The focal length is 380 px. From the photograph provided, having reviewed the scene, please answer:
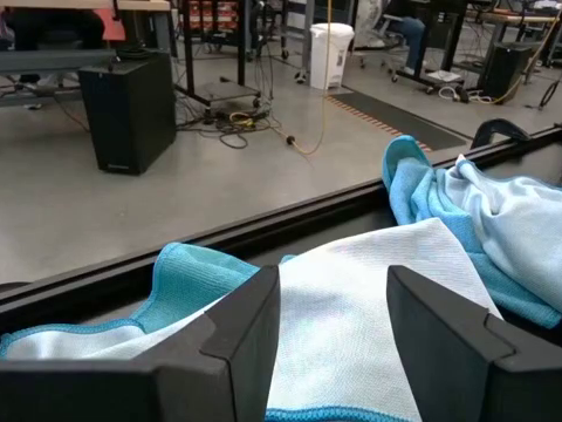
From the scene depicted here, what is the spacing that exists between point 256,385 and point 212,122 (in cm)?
306.4

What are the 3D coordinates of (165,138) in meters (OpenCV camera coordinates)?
(-0.742, -0.465, 2.495)

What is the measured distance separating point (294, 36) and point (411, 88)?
1532mm

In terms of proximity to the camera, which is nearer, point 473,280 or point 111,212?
point 473,280

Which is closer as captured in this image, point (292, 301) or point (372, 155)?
point (292, 301)

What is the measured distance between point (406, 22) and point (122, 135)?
11.715ft

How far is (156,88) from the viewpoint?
225.9cm

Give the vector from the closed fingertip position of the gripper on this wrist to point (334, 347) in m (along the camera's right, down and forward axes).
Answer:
(0.010, 0.046, 0.073)

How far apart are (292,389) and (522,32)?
18.194 feet

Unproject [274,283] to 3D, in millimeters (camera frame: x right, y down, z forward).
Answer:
(-1, 18, 93)

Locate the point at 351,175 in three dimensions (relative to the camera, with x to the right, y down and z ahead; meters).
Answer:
(0.444, -0.223, 2.354)

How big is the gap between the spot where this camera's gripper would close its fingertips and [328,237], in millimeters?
243

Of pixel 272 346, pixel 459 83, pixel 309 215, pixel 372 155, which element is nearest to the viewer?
pixel 272 346

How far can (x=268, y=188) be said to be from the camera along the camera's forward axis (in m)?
2.159

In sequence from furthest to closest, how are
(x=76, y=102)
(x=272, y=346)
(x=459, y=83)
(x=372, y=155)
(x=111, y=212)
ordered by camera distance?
(x=459, y=83), (x=76, y=102), (x=372, y=155), (x=111, y=212), (x=272, y=346)

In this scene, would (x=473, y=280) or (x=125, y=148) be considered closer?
(x=473, y=280)

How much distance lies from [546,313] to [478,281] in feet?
0.254

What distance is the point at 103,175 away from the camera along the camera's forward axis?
7.209 feet

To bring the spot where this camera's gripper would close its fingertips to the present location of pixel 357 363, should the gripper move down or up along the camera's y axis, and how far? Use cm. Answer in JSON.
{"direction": "down", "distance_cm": 5.1}

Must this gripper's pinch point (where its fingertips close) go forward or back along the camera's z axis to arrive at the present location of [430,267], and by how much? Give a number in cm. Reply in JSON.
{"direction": "forward", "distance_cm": 13.7}

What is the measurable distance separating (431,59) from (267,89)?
2.346 m

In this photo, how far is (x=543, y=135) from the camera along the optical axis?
58.8 centimetres

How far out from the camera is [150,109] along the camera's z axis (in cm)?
222.4

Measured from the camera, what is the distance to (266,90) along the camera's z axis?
366.6cm

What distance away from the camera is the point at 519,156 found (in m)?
0.547

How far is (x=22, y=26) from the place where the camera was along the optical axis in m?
2.238

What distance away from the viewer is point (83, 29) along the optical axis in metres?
2.362
